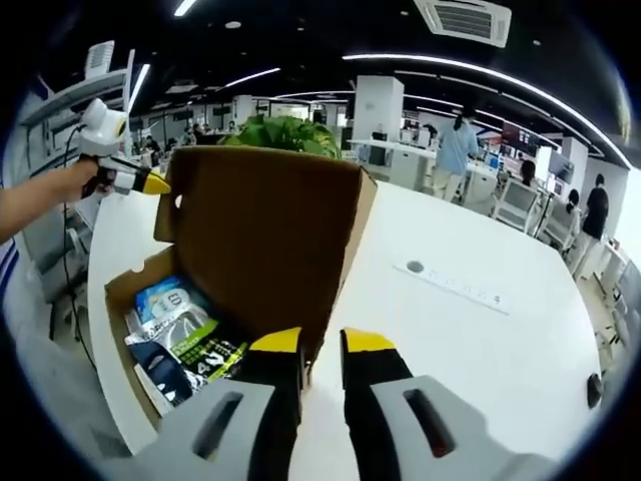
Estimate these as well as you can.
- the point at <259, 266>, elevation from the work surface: 13.5 cm
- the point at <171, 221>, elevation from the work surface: 13.1 cm
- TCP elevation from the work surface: 15.1 cm
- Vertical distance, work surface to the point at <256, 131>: 24.1 cm
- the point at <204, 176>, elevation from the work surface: 20.2 cm
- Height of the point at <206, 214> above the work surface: 15.9 cm
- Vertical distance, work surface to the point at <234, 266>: 12.0 cm
